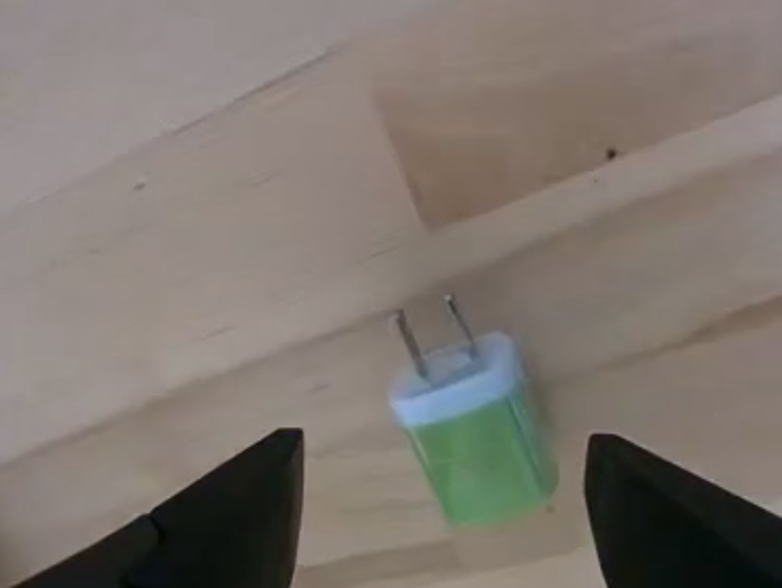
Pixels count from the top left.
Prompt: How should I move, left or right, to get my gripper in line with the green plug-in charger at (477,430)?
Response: right

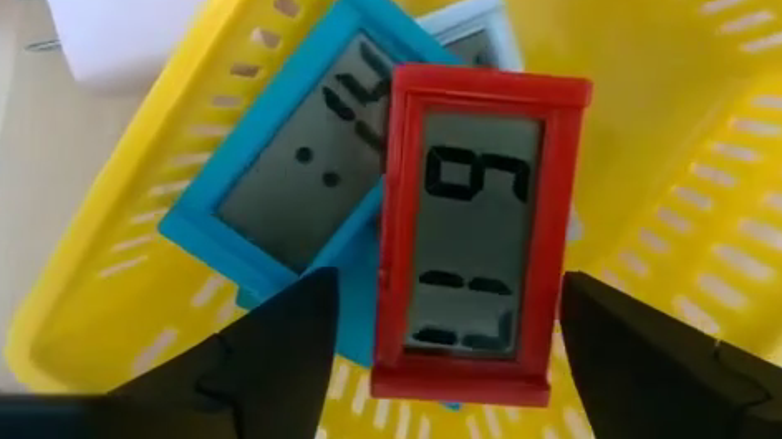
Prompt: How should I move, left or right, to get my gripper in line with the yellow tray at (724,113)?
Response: right

